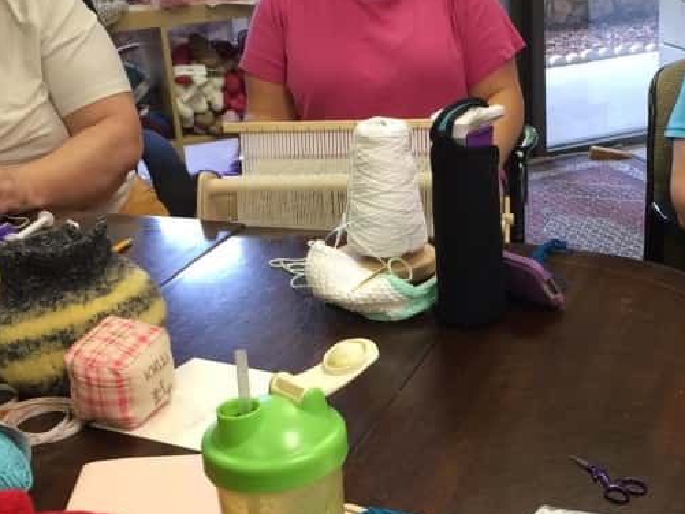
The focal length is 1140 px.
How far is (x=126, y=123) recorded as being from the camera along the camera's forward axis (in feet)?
7.13

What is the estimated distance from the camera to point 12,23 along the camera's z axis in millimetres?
2131

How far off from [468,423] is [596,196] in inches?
122

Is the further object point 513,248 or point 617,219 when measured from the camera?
point 617,219

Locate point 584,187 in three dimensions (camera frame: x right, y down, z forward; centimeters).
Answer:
(92, -26, 426)

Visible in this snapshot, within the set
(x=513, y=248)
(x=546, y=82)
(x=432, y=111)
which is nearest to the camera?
(x=513, y=248)

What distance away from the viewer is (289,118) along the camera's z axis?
8.09 feet

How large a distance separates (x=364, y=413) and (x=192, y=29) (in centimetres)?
273

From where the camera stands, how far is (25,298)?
128 cm

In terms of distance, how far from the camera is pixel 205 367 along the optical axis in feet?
4.49

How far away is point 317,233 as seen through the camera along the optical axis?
1.80 m

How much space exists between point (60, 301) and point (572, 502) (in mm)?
601

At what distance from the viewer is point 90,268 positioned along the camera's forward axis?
1299 mm

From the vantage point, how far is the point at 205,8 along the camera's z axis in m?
3.38

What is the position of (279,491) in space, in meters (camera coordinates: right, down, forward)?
(-0.04, 0.15, 0.73)

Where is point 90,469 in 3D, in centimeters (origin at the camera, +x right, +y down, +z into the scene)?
(-25, 21, 117)

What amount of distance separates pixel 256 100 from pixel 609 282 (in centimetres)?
114

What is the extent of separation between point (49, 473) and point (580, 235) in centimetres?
279

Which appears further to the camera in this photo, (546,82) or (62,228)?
(546,82)

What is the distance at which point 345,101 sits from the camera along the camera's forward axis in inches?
93.7

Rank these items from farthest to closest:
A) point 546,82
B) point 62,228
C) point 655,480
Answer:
point 546,82, point 62,228, point 655,480

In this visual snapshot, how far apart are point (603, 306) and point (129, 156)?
106 centimetres

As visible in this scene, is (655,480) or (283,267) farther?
(283,267)
